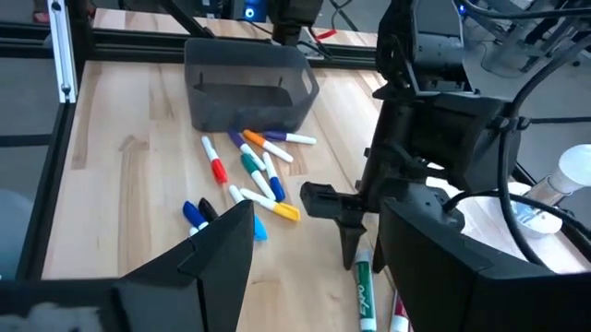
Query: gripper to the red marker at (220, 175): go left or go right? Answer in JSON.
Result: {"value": "left"}
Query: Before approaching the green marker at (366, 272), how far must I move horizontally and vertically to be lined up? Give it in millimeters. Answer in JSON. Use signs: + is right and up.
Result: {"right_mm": 74, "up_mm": -191}
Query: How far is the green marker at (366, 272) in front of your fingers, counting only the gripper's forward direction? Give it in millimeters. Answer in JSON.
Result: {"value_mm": 191}
